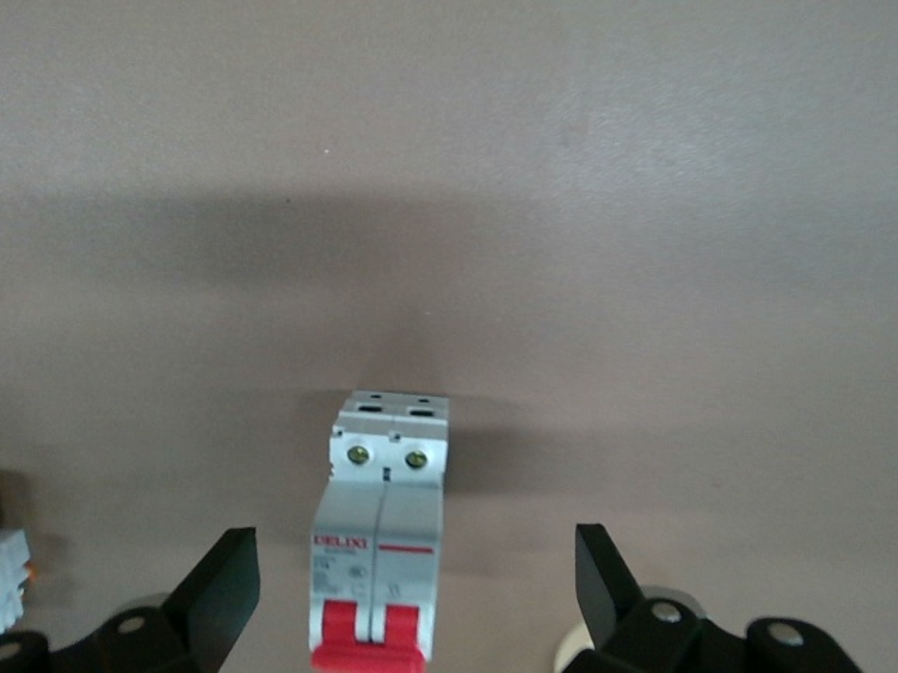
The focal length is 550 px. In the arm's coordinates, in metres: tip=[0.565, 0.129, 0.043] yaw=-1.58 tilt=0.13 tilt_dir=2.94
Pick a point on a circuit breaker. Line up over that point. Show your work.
Circuit breaker: at (376, 547)
Where the gripper would land: (416, 536)
Offset right in the image ≈ -0.010 m
Offset up in the image ≈ 0.007 m (measured in the arm's xy plane; from this camera angle, the point appears below the landing spot)
Image right, in the arm's axes = (cos(yaw), sin(yaw)) = (cos(-1.58), sin(-1.58)) = (-0.009, -1.000)
Image up, in the arm's axes = (-sin(yaw), cos(yaw)) = (1.000, -0.009)
Move = offset right * image right + offset up * image up = -0.010 * (-0.009, -1.000) + 0.007 * (1.000, -0.009) = (0.007, 0.010) m
Goal = tip + move = (0.565, 0.129) + (0.007, 0.010) = (0.572, 0.139) m
Distance to move = sqrt(0.007^2 + 0.010^2) = 0.012 m
Already lined up (within 0.02 m)? 0.012 < 0.02, so yes
